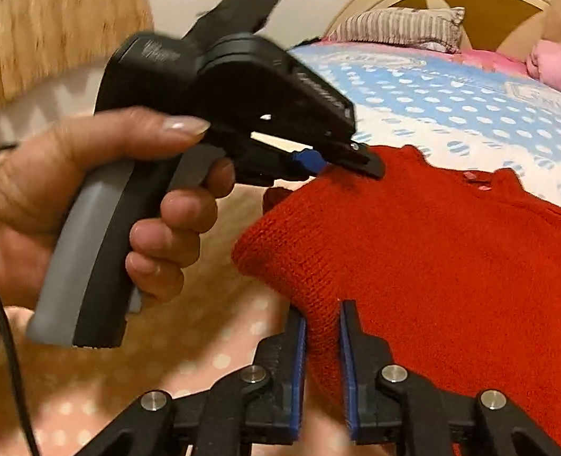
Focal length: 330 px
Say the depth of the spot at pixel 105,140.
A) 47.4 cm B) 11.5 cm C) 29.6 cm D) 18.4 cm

B

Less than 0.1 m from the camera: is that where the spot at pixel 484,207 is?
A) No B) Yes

A

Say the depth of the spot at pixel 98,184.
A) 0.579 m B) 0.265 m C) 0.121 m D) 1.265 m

C

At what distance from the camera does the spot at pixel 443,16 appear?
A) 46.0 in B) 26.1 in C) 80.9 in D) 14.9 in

A

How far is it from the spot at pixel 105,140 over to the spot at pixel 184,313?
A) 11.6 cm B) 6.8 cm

A

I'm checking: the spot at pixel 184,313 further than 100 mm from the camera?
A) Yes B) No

A

